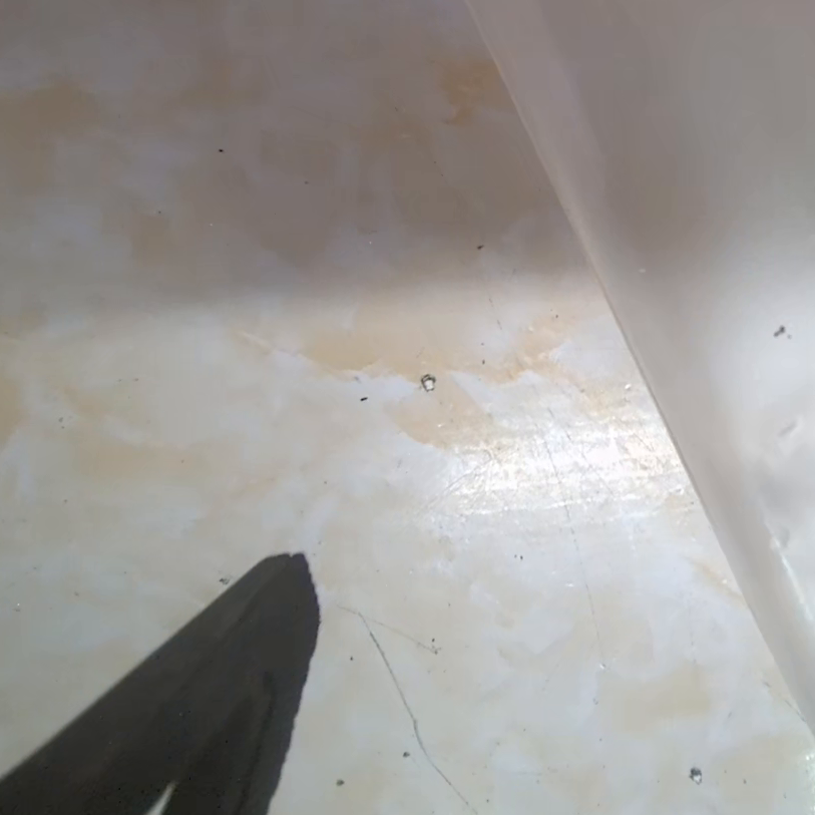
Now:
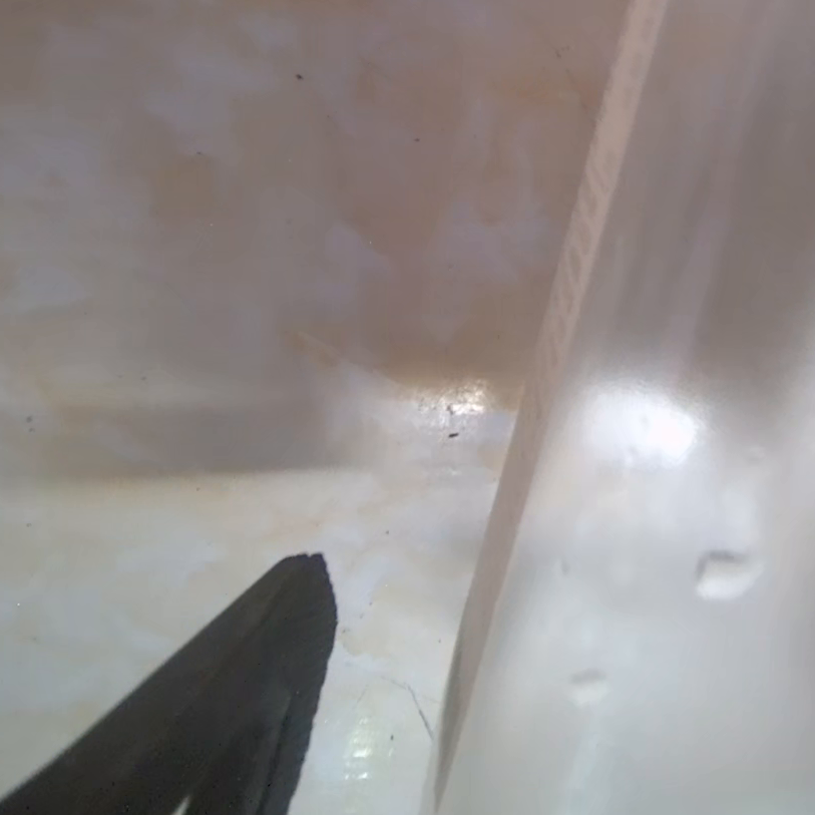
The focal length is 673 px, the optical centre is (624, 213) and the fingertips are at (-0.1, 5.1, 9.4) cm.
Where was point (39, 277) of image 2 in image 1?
[61, 313]
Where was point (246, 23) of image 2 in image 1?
[180, 120]
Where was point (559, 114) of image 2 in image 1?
[404, 149]
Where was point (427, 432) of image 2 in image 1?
[344, 399]
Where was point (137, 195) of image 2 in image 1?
[122, 246]
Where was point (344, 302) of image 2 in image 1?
[270, 305]
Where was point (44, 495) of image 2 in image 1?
[75, 477]
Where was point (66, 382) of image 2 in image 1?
[84, 388]
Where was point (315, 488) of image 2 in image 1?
[268, 453]
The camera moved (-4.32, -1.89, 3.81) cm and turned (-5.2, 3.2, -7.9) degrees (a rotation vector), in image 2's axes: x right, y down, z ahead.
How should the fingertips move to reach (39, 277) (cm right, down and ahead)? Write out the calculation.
Match in image 1: (61, 313)
Lens distortion: small
With the camera's turn undone = (61, 313) rotated by (5.2, -3.2, 7.9) degrees = (-8, 171)
Parallax in y = 171 - 277 = -106 px
Pixels from centre = 171 - 213 = -42 px
Depth = (focal length * move down - pixels from centre * move ahead) / parallax = (673 * (-1.89) - (-42) * 3.81) / (-106) = (-1271.97 - (-160.02)) / (-106) = -1111.95 / (-106) = 10.5 cm
Right of the camera = (x - centre x) * depth / focal length = (39 - 624) * 10.5 / 673 = -9.1 cm
Down from the camera = (y - centre y) * depth / focal length = (277 - 213) * 10.5 / 673 = 1.0 cm
From the fingertips = (right, down, depth) - fingertips = (-9.1, 1.0, 10.5) - (-0.1, 5.1, 9.4) = (-9.0, -4.1, 1.1) cm
Between the fingers? no
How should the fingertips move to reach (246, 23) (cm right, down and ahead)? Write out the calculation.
Match in image 1: (180, 120)
Lens distortion: small
With the camera's turn undone = (180, 120) rotated by (5.2, -3.2, 7.9) degrees = (136, -15)
Parallax in x = 136 - 246 = -110 px
Pixels from centre = 136 - 624 = -488 px
Depth = (focal length * move right - pixels from centre * move ahead) / parallax = (673 * (-4.32) - (-488) * 3.81) / (-110) = (-2907.36 - (-1859.28)) / (-110) = -1048.08 / (-110) = 9.5 cm
Right of the camera ≈ -5.4 cm
Down from the camera ≈ -2.5 cm
From the fingertips = (right, down, depth) - fingertips = (-5.4, -2.5, 9.5) - (-0.1, 5.1, 9.4) = (-5.3, -7.6, 0.1) cm
Between the fingers? no
